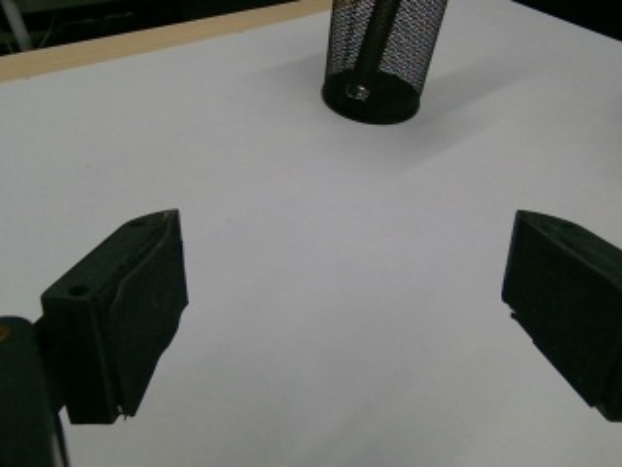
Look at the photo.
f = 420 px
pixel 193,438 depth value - 0.164 m
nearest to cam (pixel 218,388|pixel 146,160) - pixel 218,388
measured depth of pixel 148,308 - 0.083 m
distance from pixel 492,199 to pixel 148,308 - 0.253 m
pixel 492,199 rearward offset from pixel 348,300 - 0.065 m
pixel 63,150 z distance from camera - 0.280 m
